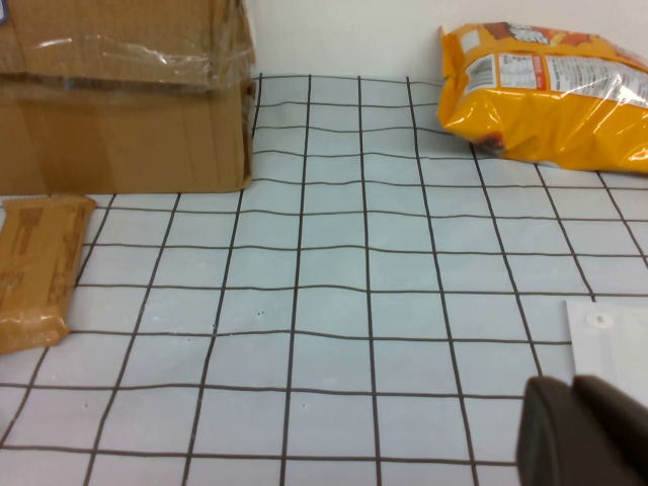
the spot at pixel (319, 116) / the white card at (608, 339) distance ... 31.5 cm
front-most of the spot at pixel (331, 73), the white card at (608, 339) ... the white card at (608, 339)
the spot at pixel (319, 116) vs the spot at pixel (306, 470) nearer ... the spot at pixel (306, 470)
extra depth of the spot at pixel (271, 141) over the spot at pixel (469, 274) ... 11.6 cm
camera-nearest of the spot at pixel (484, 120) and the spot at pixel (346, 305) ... the spot at pixel (346, 305)
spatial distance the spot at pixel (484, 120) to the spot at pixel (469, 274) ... 13.1 cm
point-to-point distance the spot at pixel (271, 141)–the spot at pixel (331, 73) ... 13.0 cm
